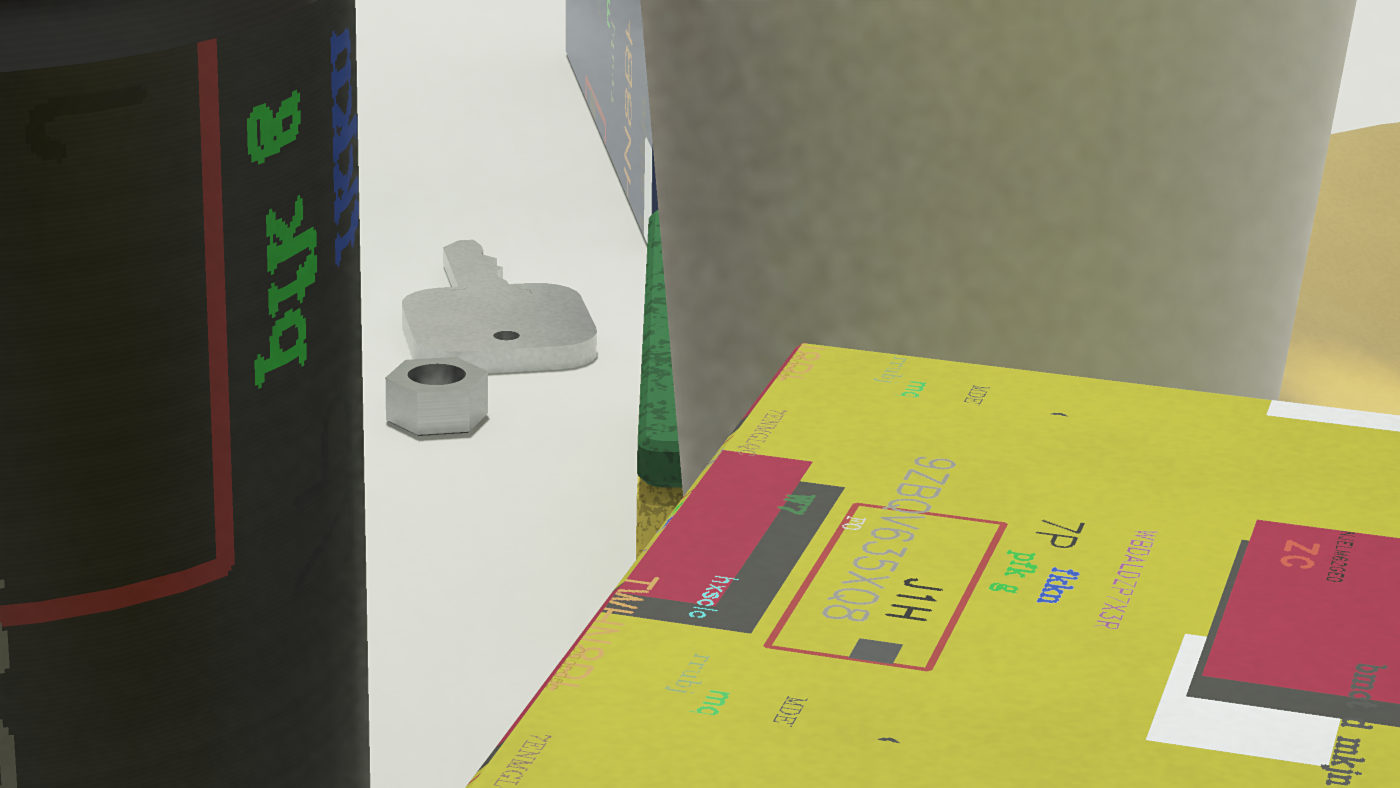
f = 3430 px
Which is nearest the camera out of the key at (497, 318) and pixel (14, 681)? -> pixel (14, 681)
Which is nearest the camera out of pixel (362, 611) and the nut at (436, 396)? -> pixel (362, 611)
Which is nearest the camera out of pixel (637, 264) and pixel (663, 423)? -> pixel (663, 423)
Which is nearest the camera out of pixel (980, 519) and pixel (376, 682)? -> pixel (980, 519)
